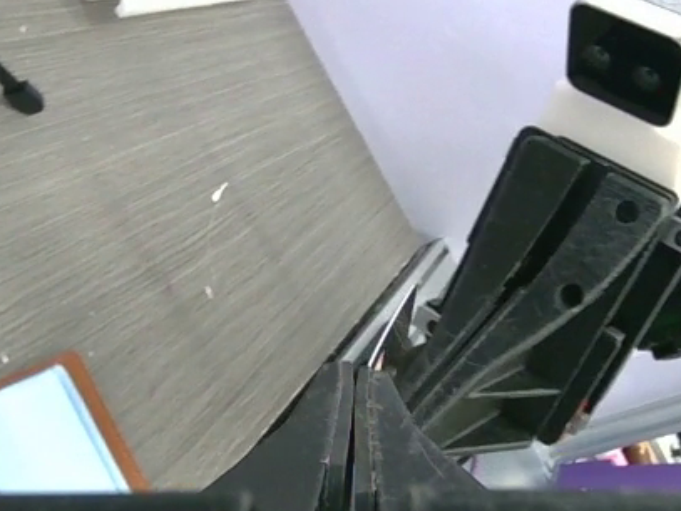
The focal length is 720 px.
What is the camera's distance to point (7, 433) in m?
0.321

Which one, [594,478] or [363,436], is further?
[594,478]

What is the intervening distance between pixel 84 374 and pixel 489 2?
1.827 feet

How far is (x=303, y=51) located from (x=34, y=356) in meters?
0.480

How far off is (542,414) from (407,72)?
1.927ft

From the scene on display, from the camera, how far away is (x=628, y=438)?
0.799 metres

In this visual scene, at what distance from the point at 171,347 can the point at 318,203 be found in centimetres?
25.1

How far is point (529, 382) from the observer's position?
9.79 inches

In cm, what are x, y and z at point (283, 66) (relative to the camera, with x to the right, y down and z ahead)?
(-5.4, -18.0, 70.3)

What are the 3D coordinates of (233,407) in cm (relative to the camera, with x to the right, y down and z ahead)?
(-6.8, 9.8, 45.9)

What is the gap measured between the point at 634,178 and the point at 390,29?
0.583 metres

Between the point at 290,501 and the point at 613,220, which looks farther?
the point at 613,220

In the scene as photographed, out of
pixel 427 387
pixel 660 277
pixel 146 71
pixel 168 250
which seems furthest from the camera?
pixel 146 71

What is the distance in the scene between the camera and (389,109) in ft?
2.648

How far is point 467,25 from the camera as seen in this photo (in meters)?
0.749

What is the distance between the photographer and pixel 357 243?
2.231 ft

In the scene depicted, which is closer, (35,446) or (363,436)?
(363,436)

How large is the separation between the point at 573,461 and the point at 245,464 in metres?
0.831

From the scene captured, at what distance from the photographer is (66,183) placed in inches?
16.63

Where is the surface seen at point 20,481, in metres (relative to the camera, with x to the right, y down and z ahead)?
(-0.141, 0.100, 0.318)

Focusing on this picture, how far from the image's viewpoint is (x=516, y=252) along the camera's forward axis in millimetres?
236

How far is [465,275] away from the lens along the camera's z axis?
0.777 feet

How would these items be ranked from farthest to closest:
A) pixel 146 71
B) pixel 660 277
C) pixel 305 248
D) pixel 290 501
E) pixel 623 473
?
1. pixel 623 473
2. pixel 305 248
3. pixel 146 71
4. pixel 660 277
5. pixel 290 501
